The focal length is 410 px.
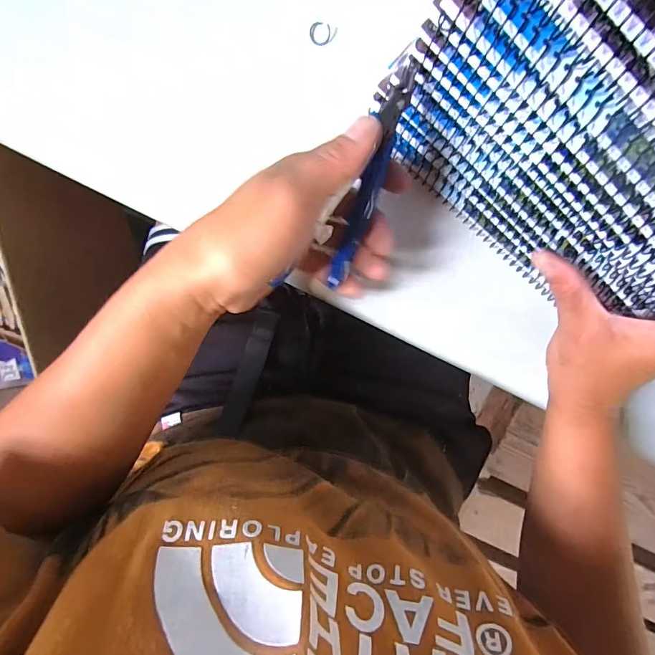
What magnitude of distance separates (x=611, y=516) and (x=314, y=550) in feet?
0.634

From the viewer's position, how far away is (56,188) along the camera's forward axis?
1.352 ft

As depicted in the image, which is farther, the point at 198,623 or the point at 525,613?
the point at 525,613

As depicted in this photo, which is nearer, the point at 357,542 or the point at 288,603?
the point at 288,603

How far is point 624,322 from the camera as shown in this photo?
0.221 metres

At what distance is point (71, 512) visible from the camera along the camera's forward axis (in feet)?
0.736

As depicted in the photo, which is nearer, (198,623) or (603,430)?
(198,623)

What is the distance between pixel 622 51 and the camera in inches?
5.25

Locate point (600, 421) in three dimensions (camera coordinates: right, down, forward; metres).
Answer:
(0.170, 0.058, 0.251)

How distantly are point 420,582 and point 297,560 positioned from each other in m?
0.065

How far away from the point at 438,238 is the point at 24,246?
0.401 meters

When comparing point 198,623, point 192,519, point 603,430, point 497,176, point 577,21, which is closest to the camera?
point 577,21

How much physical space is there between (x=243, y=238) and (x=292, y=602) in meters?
0.151

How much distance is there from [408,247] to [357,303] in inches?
2.05

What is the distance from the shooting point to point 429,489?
0.379 meters

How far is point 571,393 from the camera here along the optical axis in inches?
9.95

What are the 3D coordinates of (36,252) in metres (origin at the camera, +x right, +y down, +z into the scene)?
(-0.298, -0.077, 0.415)

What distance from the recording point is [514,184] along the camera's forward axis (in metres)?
0.222

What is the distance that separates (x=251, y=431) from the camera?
343 millimetres

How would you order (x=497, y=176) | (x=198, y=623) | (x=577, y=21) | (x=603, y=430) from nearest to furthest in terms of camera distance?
(x=577, y=21) < (x=198, y=623) < (x=497, y=176) < (x=603, y=430)

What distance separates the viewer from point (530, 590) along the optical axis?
0.917 ft

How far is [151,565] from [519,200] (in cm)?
26.0

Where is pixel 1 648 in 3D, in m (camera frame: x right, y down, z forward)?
(-0.117, 0.116, 0.146)
